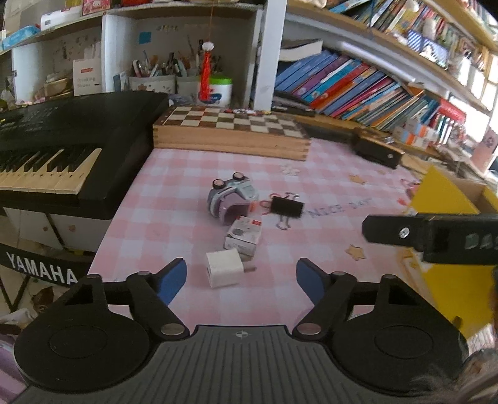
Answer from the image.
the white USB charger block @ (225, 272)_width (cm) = 3.1
